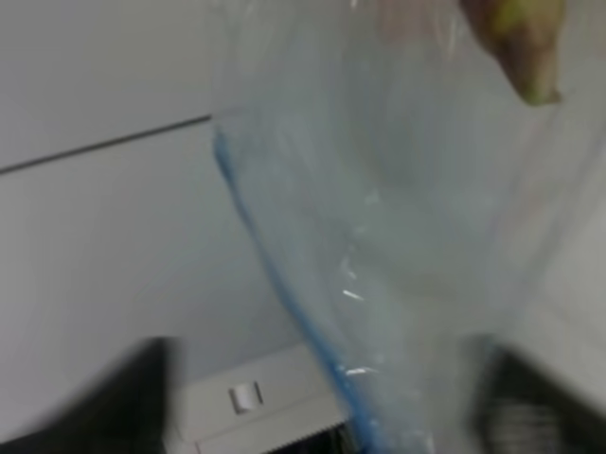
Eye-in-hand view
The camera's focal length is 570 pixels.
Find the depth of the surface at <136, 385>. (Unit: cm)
9.5
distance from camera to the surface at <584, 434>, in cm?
8.0
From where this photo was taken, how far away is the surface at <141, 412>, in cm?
9.2
